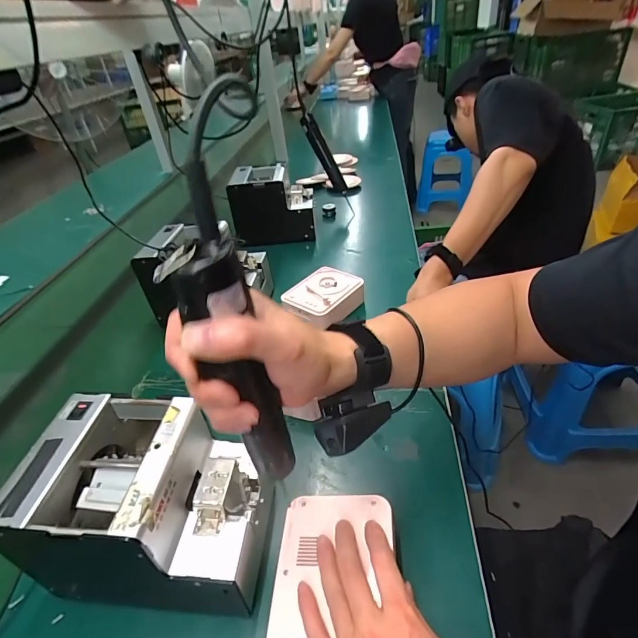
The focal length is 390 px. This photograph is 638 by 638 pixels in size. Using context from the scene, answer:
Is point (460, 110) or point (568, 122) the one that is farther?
point (460, 110)

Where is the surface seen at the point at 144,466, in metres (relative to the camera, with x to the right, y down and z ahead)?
(-0.136, 0.115, 0.304)

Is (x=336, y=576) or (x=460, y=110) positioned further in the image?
(x=460, y=110)

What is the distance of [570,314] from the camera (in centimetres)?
32.2

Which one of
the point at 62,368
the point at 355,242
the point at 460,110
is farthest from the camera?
the point at 460,110

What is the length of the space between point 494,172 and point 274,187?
43.0cm

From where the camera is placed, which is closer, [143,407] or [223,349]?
[223,349]

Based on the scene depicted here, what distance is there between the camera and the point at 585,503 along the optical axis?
103.7 cm

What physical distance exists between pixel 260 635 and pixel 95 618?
14.9 cm

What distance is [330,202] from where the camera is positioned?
1032 mm

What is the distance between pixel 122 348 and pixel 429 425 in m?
0.577

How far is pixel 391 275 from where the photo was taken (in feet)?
2.531

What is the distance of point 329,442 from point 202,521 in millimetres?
138

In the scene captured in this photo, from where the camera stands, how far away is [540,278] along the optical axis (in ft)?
1.149

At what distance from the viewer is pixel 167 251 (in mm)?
594

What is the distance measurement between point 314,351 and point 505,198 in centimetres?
58.9

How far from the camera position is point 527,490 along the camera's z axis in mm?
1114

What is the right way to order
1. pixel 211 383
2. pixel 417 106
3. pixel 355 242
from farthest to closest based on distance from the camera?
pixel 417 106, pixel 355 242, pixel 211 383

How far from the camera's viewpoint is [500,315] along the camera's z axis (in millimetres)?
357

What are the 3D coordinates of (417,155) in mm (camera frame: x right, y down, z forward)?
(648, -1071, 2563)

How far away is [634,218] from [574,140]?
128.4cm

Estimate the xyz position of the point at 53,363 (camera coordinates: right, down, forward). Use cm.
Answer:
(-43.7, 7.4, 64.2)

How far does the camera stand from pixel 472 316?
354 mm
